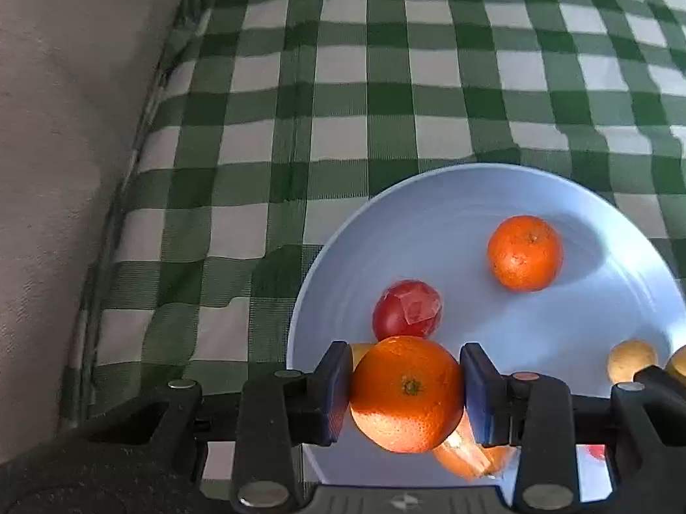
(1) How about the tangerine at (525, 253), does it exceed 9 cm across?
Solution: no
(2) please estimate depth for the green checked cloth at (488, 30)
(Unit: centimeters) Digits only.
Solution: 32.4
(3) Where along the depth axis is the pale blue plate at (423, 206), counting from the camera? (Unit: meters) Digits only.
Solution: 0.240
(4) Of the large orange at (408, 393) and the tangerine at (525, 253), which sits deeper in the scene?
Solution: tangerine
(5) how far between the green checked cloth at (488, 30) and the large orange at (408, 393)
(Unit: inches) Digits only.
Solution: 11.1
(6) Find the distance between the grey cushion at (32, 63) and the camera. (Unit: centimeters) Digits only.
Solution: 15.8
